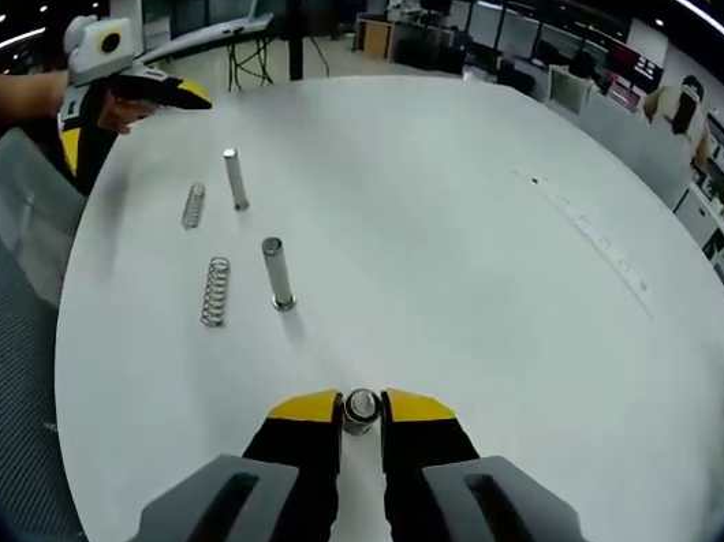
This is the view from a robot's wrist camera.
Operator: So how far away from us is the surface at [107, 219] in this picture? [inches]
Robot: Around 9.1 inches.
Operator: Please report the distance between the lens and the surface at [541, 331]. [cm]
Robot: Around 19.9 centimeters.
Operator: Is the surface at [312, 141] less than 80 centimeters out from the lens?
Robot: Yep.
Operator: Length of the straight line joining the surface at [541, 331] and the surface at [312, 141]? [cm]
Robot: Around 33.7 centimeters.
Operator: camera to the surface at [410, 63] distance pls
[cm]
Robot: Around 384.3 centimeters.
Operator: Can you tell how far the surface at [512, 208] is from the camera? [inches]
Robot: Around 11.8 inches.
